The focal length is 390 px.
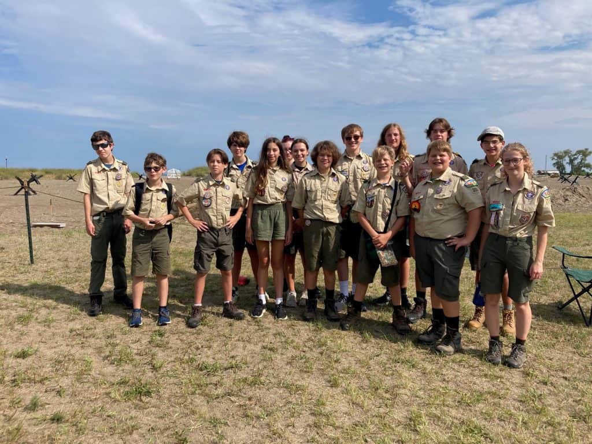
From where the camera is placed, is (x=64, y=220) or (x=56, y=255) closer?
(x=56, y=255)

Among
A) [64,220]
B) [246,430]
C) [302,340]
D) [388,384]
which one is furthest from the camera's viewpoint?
[64,220]

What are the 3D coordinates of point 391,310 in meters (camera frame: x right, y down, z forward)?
(1.19, 1.11, 4.95)

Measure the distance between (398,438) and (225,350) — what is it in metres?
1.85

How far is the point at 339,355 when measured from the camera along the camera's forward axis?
12.2ft

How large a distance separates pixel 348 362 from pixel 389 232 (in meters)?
1.35

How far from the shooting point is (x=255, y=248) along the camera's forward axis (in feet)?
17.2

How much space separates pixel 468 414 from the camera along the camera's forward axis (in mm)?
2789

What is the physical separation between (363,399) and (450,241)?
1.64 metres

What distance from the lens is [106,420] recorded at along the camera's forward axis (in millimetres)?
2707

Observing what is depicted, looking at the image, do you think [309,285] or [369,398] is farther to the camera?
[309,285]

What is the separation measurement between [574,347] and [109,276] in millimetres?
6318

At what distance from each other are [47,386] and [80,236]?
7.35 meters

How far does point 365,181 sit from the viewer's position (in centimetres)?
430

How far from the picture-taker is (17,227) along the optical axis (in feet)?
36.7

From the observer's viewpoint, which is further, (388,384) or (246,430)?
(388,384)

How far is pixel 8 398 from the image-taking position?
9.60 feet

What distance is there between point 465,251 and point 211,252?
265 centimetres

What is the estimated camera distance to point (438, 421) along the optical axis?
8.90 feet

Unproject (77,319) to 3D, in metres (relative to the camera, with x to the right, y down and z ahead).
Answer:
(-2.51, 1.13, 4.53)

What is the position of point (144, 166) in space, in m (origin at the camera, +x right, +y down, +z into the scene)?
(-1.65, -0.61, 4.30)

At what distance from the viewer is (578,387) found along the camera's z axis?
314 centimetres

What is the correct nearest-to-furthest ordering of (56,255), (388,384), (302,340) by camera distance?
(388,384)
(302,340)
(56,255)
